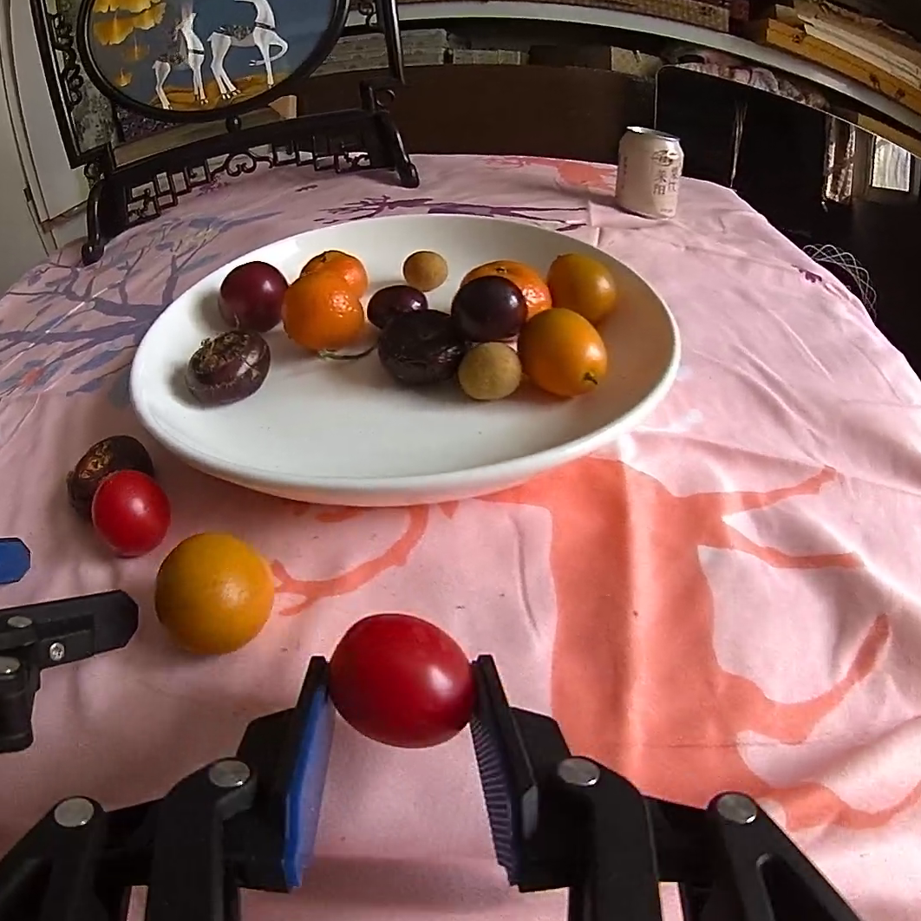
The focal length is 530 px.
[request] Check whether the width of the red tomato at (401, 677) is under 40 millimeters.
[reply] yep
[request] Which one is deeper in the image, the white plate or the drink can? Use a full sentence.
[reply] From the camera's viewpoint, the farther of the drink can and the white plate is the drink can.
[request] need distance the red tomato at (401, 677) to the white plate at (328, 431)
Use a full sentence.
[reply] Measured in 3D, the distance from the red tomato at (401, 677) to the white plate at (328, 431) is 134 millimeters.
